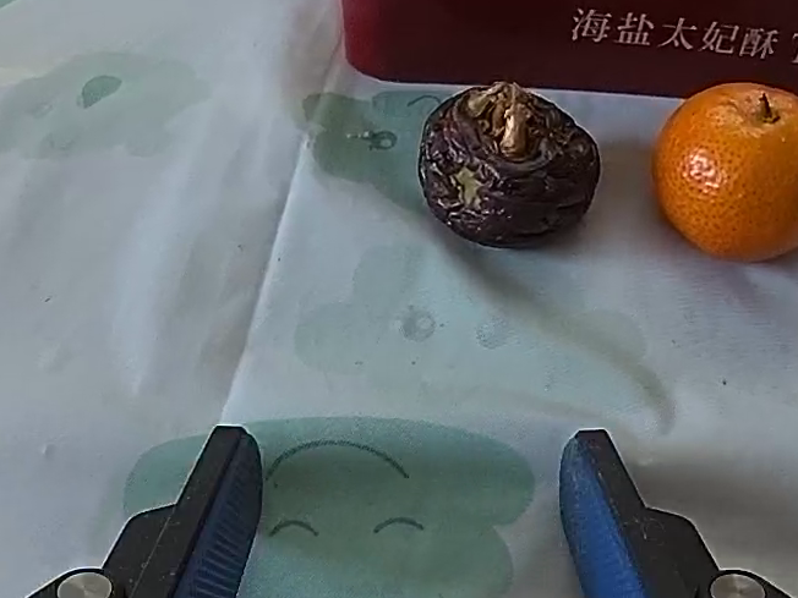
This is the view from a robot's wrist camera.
Query: Estimate depth: the dark round fruit at (508, 169).
Result: 5.8 inches
Query: To grasp the dark round fruit at (508, 169), what opening width is needed?
Result: 1.5 inches
Query: From the camera, how far is the large orange at (745, 164)?
Result: 5.5 inches
